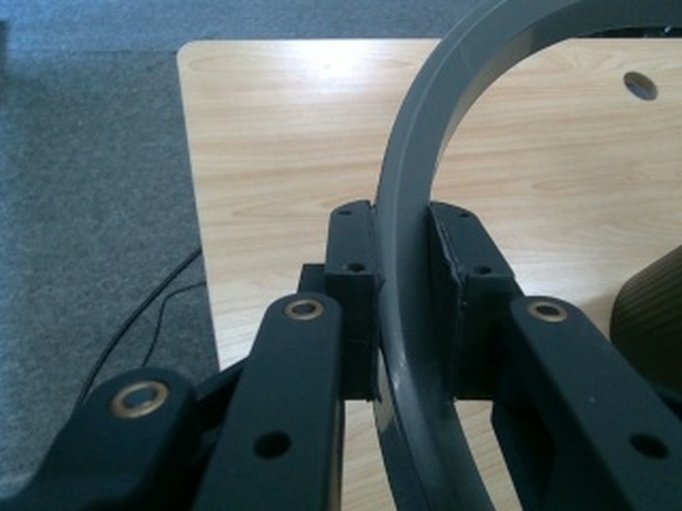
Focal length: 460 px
- farthest of point 563,122 and point 286,271: Point 563,122.
- real distance point 595,135 to point 563,122: 4.0 cm.
- point 512,50 depth (from camera): 13.4 cm.
- lens-to-point 109,116 distance: 116.3 cm.
- point 512,50 → point 84,196 length: 111.8 cm.
- depth reading for point 384,348: 9.0 cm.
- point 109,116 distance from point 286,271: 100.7 cm.
